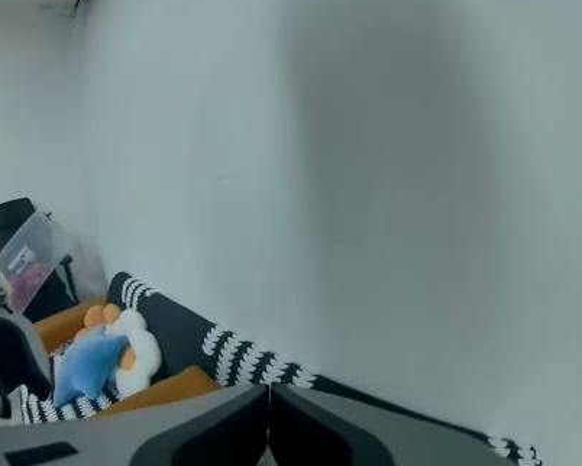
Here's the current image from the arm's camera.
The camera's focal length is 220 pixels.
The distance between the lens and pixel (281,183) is 37.2 centimetres.
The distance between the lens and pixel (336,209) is 33.0 centimetres.
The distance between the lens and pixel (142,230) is 70.0 centimetres.
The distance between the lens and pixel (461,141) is 23.1 centimetres.
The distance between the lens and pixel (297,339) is 40.7 centimetres.
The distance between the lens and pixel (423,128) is 25.2 centimetres.
